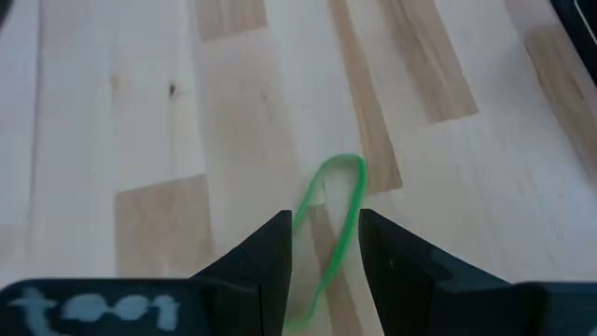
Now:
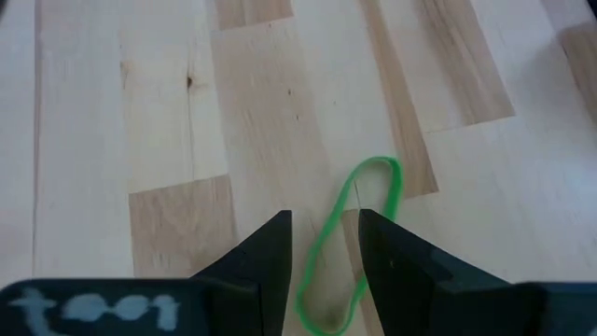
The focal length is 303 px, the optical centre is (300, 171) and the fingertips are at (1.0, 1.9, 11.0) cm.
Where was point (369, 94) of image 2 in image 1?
[338, 96]
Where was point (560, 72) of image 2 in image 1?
[524, 71]
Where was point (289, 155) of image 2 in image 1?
[261, 155]
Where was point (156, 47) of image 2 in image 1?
[143, 59]
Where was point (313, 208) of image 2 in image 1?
[282, 204]
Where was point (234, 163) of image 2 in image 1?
[211, 163]
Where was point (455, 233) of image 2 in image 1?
[418, 227]
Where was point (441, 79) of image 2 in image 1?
[407, 81]
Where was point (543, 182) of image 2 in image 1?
[505, 176]
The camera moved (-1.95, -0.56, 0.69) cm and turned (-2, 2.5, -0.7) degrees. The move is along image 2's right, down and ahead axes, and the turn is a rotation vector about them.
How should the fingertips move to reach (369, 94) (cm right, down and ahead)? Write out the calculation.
Same point in image 1: (338, 96)
Lens distortion: small
Without the rotation = (338, 96) rotated by (2, -2.5, 0.7) degrees = (326, 85)
Disparity in x = 326 - 369 = -43 px
Pixels from centre = 326 - 300 = 26 px
Depth = (focal length * move right - pixels from centre * move ahead) / disparity = (303 * (-1.95) - 26 * 0.69) / (-43) = (-590.85 - 17.94) / (-43) = -608.79 / (-43) = 14.2 cm
Right of the camera = (x - centre x) * depth / focal length = (369 - 300) * 14.2 / 303 = 3.2 cm
Down from the camera = (y - centre y) * depth / focal length = (94 - 171) * 14.2 / 303 = -3.6 cm
Offset = (right, down, depth) - fingertips = (3.2, -3.6, 14.2) - (1.0, 1.9, 11.0) = (2.2, -5.5, 3.2) cm
Would the fingertips close on that exact spot? no
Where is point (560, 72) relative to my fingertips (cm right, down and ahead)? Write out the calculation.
Same point in image 1: (524, 71)
Lens distortion: small
Without the rotation = (524, 71) rotated by (2, -2.5, 0.7) degrees = (508, 65)
Disparity in x = 508 - 560 = -52 px
Pixels from centre = 508 - 300 = 208 px
Depth = (focal length * move right - pixels from centre * move ahead) / disparity = (303 * (-1.95) - 208 * 0.69) / (-52) = (-590.85 - 143.52) / (-52) = -734.37 / (-52) = 14.1 cm
Right of the camera = (x - centre x) * depth / focal length = (560 - 300) * 14.1 / 303 = 12.1 cm
Down from the camera = (y - centre y) * depth / focal length = (72 - 171) * 14.1 / 303 = -4.6 cm
Offset = (right, down, depth) - fingertips = (12.1, -4.6, 14.1) - (1.0, 1.9, 11.0) = (11.1, -6.5, 3.1) cm
Would the fingertips close on that exact spot? no
